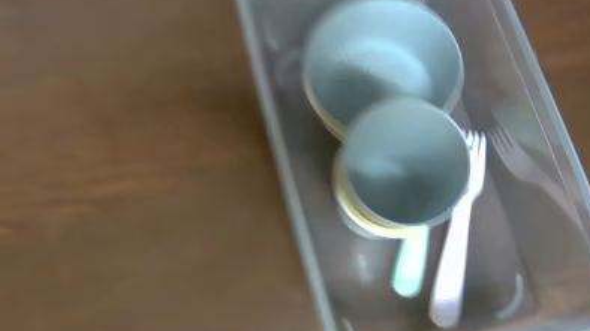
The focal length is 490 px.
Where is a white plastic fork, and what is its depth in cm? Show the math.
Position in the image: (449, 276)
Edge pixels: (442, 327), (476, 132)
Size in pixels = √((476 - 442)² + (327 - 132)²) = 198 px
Actual size ≈ 16.5 cm
Distance = focal length · actual size / size in pixels = 490 · 16.5 / 198 = 40.8 cm
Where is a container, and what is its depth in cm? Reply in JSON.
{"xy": [550, 295], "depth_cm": 38.7}
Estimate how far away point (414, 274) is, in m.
0.395
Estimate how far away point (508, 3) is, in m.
0.334
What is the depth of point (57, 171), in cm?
43.3
